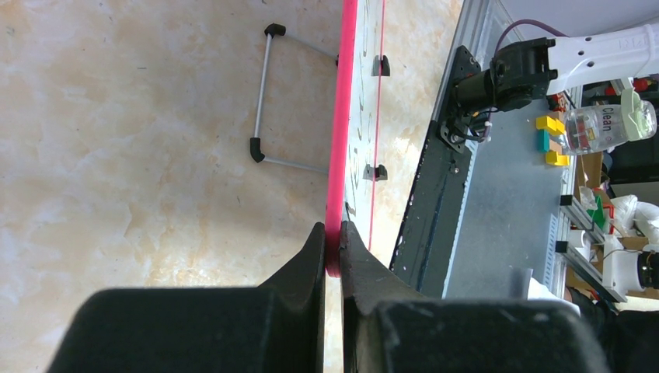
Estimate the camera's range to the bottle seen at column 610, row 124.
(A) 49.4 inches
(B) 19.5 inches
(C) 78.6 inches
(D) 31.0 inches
D
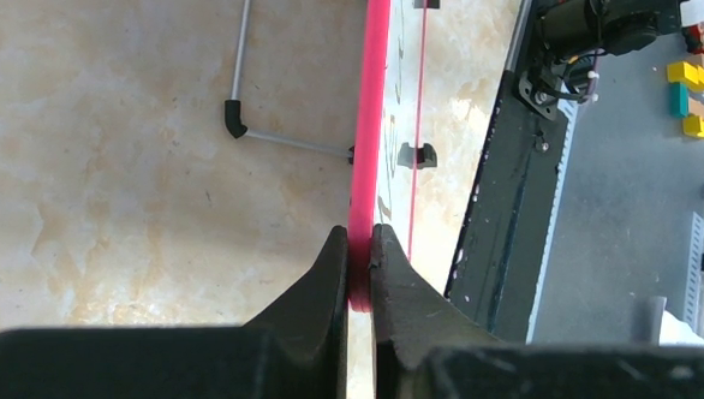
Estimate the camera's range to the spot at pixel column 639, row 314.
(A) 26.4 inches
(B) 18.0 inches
A
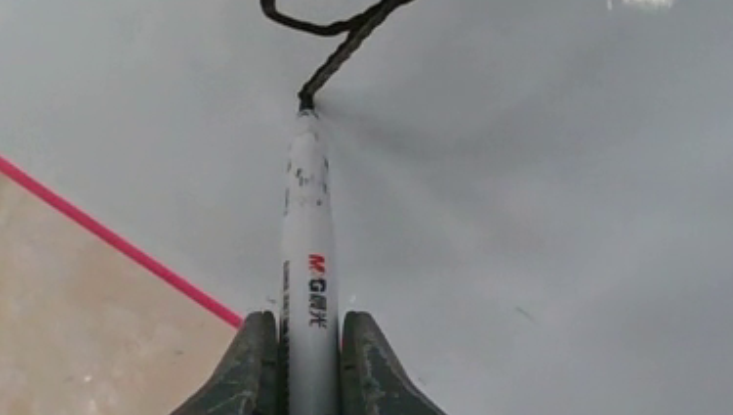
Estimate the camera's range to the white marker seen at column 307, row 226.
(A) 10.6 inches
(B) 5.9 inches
B
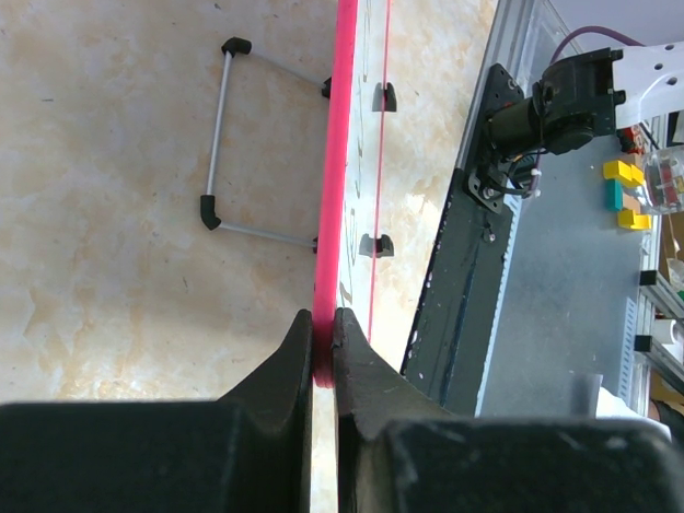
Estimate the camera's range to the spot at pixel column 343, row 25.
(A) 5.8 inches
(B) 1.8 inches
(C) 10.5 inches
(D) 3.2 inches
A
